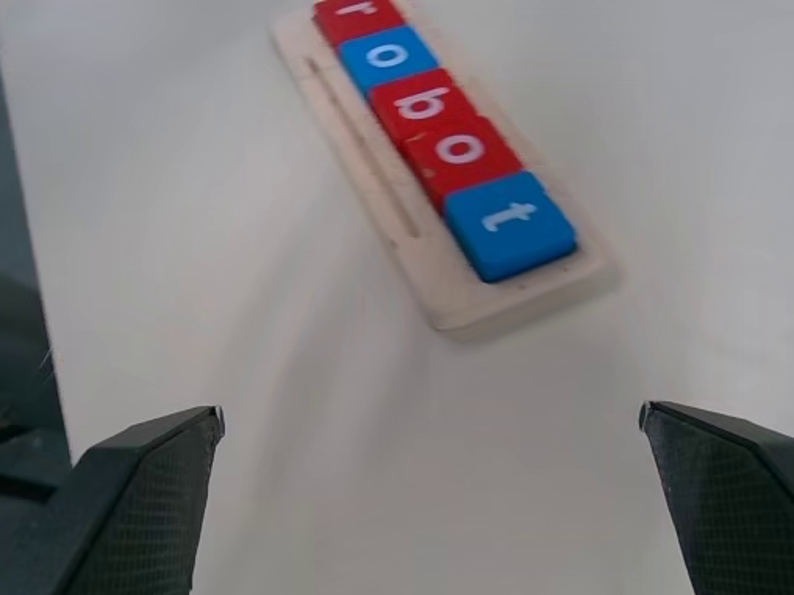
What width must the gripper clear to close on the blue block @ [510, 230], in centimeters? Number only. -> 3.3
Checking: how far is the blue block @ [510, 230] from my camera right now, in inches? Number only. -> 7.5
